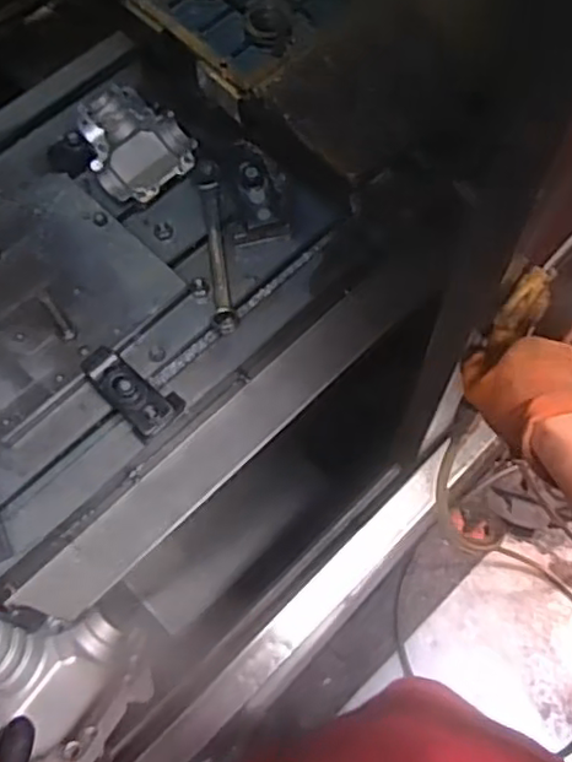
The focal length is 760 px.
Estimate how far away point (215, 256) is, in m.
1.010
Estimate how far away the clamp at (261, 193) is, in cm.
102.6
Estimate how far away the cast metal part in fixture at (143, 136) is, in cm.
103.8
